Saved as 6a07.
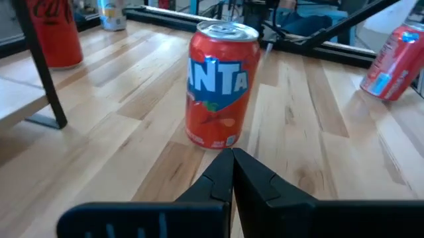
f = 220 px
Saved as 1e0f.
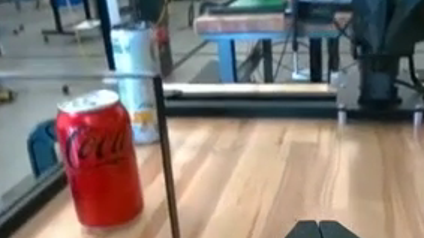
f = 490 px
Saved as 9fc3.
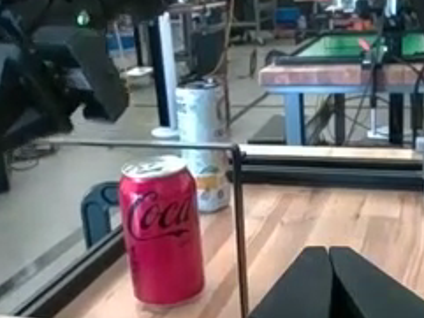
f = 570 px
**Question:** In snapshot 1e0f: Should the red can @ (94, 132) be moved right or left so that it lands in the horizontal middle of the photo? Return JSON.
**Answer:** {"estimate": "right"}

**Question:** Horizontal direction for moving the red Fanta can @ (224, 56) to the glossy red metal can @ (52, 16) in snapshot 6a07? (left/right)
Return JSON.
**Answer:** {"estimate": "left"}

